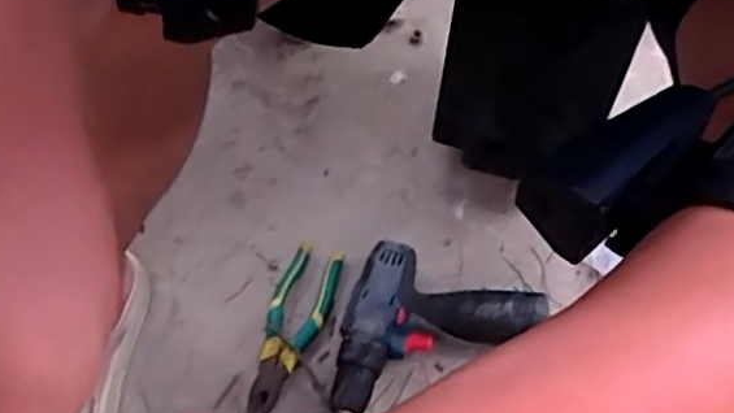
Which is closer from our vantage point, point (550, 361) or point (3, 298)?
point (3, 298)

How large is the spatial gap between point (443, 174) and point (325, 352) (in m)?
0.266

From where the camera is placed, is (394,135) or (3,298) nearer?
(3,298)

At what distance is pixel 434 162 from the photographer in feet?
2.984

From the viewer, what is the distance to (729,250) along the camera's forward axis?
0.191 meters

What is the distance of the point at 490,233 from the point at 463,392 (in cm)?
67.8

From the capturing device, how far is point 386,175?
89.6 centimetres

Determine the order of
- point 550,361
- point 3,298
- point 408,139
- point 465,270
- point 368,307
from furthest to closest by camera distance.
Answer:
point 408,139 → point 465,270 → point 368,307 → point 550,361 → point 3,298

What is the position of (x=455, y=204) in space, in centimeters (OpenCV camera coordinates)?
(10.0, -0.2, 87.0)

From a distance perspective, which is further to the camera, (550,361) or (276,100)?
(276,100)

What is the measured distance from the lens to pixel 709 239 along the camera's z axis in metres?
0.195

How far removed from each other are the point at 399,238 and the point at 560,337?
2.171 feet

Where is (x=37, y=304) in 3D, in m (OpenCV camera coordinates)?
(-0.063, 0.019, 0.143)

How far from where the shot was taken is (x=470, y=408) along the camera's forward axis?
17.2cm

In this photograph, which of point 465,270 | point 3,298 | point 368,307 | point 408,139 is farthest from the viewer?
point 408,139

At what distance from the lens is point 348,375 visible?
722 millimetres

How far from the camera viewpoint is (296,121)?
0.925 m

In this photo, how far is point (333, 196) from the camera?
867 millimetres

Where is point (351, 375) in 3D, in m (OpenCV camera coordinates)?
(-0.015, 0.162, 0.722)

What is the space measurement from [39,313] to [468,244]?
719 millimetres

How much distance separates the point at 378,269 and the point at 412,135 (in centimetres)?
21.9

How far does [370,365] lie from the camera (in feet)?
2.391

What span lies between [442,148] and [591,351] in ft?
2.427
